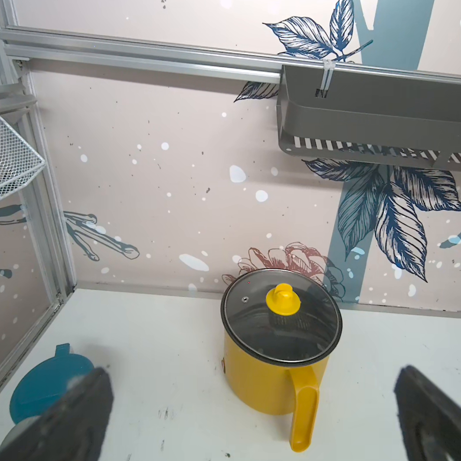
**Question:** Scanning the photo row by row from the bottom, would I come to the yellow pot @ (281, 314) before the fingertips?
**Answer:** No.

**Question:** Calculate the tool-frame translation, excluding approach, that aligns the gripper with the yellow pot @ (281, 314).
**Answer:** Right: 40 millimetres and down: 206 millimetres.

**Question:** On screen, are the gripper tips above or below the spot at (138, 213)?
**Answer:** Below.

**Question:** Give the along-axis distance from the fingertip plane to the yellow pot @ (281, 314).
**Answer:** 235 millimetres.

